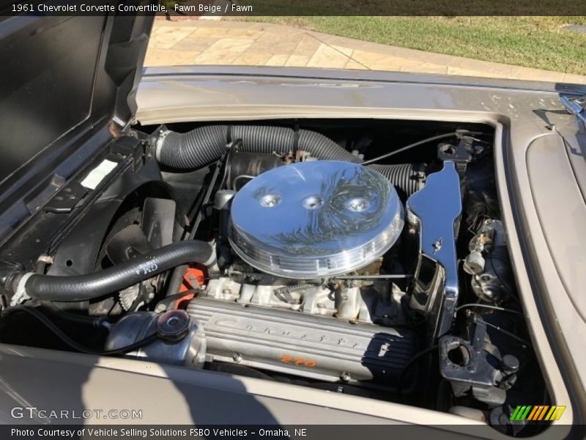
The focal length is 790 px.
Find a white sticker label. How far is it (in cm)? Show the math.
Position in the image: (98, 174)
Opposite edges: (85, 186), (116, 162)
Apparent size = sqrt((116 - 85)^2 + (186 - 162)^2) = 39 px
Actual size ≈ 9.0 cm
Distance from the camera = focal length * actual size / apparent size = 790 * 9.0 / 39 = 182.3 cm
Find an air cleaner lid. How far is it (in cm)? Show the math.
Position in the image: (316, 219)
Opposite edges: (231, 228), (402, 210)
Apparent size = sqrt((402 - 231)^2 + (228 - 210)^2) = 172 px
Actual size ≈ 37.0 cm
Distance from the camera = focal length * actual size / apparent size = 790 * 37.0 / 172 = 169.9 cm
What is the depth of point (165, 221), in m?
1.976
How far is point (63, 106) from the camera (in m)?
1.762
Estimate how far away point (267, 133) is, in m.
2.079
